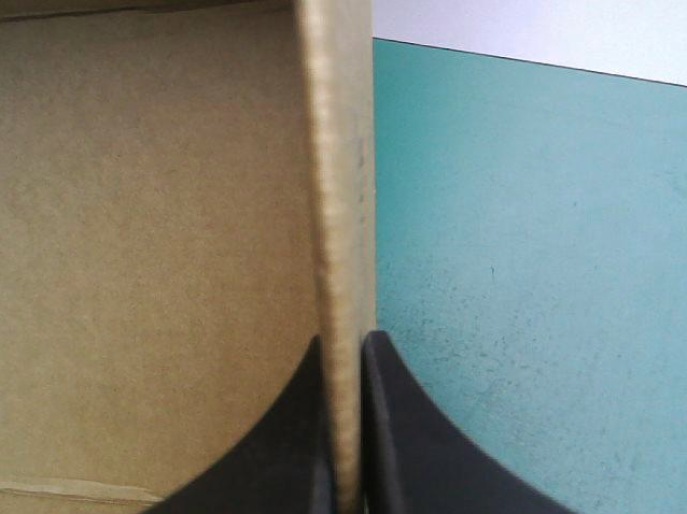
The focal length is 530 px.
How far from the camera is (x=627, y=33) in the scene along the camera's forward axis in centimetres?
49.6

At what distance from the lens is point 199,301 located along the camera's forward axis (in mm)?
182

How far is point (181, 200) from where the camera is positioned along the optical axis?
0.573ft

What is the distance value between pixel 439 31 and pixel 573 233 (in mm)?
254

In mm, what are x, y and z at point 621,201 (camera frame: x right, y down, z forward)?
(226, -45, 435)

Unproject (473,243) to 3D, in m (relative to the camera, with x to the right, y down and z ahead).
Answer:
(0.109, -0.011, 0.446)

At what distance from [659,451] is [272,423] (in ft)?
1.22

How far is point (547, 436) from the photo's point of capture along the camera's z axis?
1.246 ft

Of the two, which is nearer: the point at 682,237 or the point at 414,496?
the point at 414,496

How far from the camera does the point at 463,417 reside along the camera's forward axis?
1.296ft

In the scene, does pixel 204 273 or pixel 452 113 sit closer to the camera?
pixel 204 273

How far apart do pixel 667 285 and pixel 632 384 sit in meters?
0.08

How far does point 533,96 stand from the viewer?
0.49m

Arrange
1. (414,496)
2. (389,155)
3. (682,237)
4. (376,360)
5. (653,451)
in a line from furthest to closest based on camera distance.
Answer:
(389,155) > (682,237) > (653,451) > (376,360) > (414,496)

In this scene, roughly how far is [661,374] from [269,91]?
354mm

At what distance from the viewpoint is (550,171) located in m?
0.46

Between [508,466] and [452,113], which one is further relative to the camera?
[452,113]

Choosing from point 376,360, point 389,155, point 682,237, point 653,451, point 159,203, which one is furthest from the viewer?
point 389,155

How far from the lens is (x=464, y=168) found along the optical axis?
1.558 ft

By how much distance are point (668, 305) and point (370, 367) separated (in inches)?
14.84

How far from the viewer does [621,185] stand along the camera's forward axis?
440mm

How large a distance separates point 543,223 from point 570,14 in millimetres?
231

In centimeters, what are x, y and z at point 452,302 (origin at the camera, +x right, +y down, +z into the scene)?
(8.8, 3.7, 42.9)
